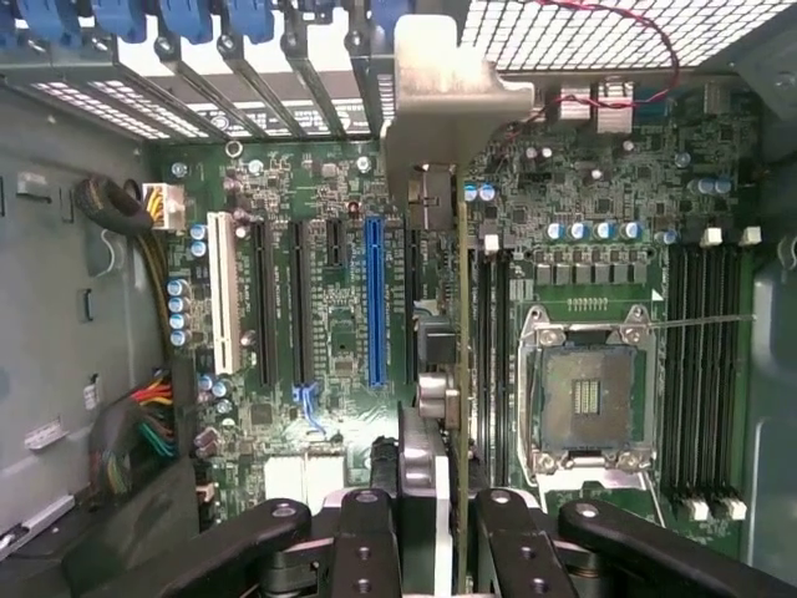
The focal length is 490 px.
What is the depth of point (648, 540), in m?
0.090
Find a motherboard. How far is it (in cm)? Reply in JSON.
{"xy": [610, 239], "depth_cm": 26.4}
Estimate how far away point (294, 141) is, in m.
0.262
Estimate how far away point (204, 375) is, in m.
0.269
